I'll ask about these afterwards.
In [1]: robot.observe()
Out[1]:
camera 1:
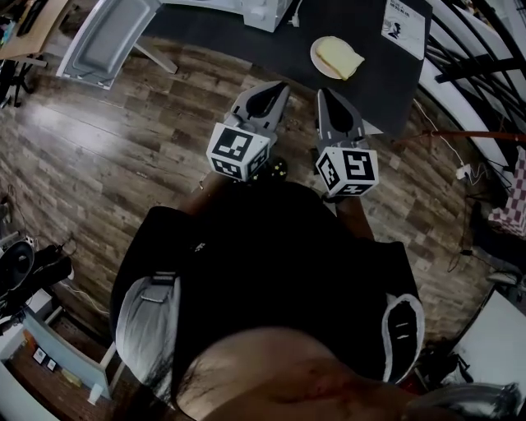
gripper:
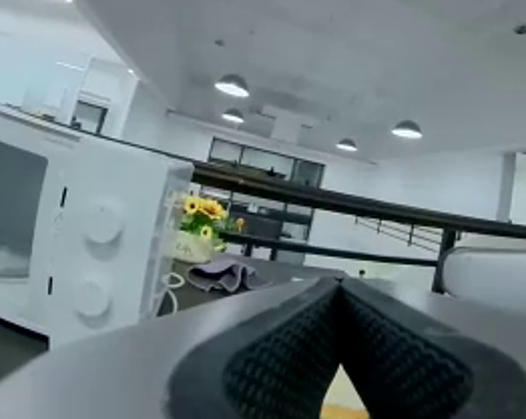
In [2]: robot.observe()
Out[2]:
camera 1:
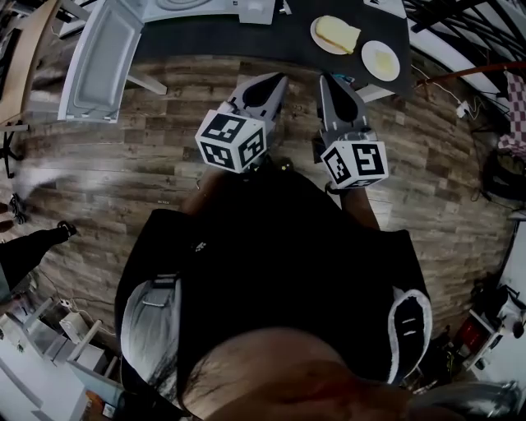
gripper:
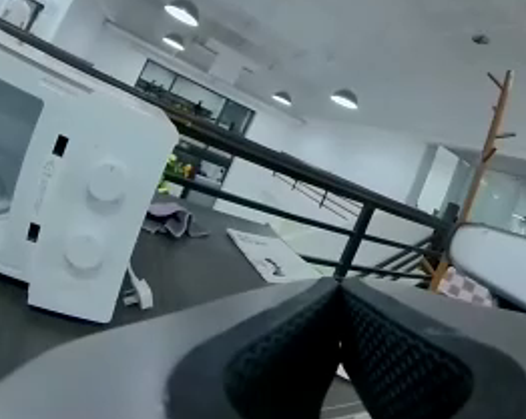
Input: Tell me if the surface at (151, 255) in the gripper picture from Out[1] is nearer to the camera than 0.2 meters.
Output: No
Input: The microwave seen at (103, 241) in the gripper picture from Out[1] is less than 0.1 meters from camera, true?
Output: No
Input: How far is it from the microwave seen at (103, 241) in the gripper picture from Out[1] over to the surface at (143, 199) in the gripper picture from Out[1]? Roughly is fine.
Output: roughly 0.06 meters
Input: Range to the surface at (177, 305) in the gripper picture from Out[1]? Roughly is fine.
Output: Looks like 0.58 meters.
